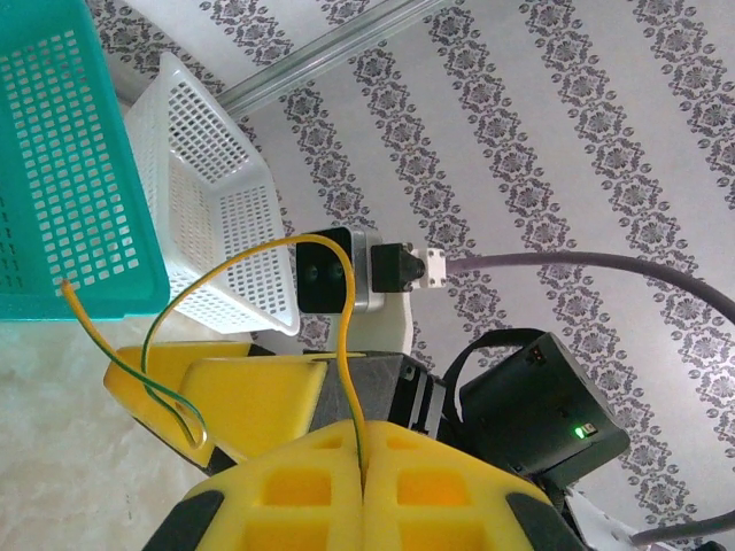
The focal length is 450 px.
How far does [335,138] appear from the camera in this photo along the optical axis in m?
0.756

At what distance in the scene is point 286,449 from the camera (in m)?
0.078

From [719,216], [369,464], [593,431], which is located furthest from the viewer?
[719,216]

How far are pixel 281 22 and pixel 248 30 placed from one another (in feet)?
0.166

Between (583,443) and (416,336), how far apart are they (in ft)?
1.710

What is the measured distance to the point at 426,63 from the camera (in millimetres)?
718

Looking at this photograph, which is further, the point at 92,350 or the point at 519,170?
the point at 519,170

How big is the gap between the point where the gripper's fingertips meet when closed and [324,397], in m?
0.049

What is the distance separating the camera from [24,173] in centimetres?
40.7

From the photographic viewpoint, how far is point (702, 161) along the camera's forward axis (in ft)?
2.062

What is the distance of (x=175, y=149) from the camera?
0.684 metres

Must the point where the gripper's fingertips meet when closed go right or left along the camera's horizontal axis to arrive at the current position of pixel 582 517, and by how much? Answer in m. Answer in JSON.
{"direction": "right", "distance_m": 0.148}

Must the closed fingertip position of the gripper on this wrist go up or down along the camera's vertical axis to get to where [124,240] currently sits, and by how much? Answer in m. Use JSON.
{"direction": "up", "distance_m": 0.068}

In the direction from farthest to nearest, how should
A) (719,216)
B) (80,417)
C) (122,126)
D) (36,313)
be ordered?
(719,216), (122,126), (80,417), (36,313)

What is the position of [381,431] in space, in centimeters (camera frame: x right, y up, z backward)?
(0.4, -2.9, -8.5)

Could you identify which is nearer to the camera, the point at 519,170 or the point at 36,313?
the point at 36,313

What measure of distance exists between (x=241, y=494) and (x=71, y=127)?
1.512 feet

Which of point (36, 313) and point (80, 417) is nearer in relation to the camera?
point (36, 313)

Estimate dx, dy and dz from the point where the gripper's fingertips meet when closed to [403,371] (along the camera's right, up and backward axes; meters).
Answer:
(0.015, 0.000, -0.072)

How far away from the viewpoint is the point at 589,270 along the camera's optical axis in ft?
2.194

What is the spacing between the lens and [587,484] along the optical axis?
0.677 metres

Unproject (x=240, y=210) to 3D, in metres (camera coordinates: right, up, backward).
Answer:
(-0.194, 0.112, -0.735)

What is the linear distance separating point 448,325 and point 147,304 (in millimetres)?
479

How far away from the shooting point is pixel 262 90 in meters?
0.755

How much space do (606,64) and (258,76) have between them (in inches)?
21.28

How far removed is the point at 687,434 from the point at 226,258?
72.4cm

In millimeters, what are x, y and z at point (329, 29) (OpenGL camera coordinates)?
(-49, 398, -714)
